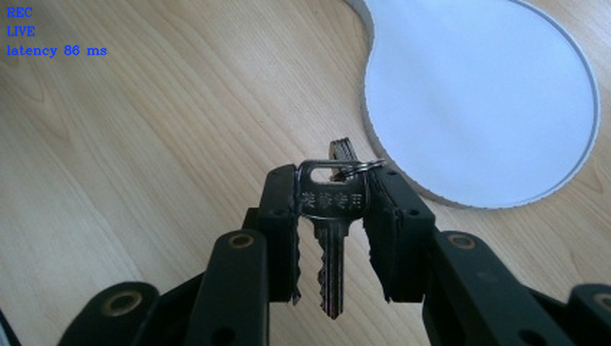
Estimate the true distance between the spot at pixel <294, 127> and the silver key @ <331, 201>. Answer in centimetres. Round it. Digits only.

16

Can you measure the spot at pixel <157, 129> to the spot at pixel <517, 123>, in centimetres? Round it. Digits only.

27

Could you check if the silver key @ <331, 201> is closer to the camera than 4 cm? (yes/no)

No

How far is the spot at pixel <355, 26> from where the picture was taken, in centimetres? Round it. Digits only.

25

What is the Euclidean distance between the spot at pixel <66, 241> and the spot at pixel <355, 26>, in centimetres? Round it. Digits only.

27

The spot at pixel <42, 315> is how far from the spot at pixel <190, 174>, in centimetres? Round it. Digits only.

14

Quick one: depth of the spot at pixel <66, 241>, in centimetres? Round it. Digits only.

22

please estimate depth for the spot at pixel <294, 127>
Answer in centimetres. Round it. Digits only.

24

